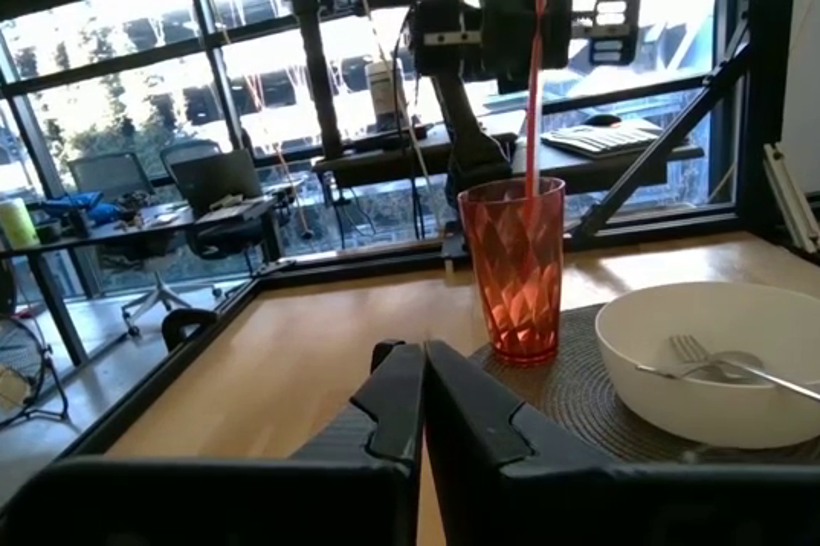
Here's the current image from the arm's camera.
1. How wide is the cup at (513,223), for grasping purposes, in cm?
I'd put it at 7.4 centimeters.
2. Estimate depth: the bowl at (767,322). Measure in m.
Depth: 0.381 meters.
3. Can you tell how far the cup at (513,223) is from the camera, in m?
Estimated at 0.410 meters.
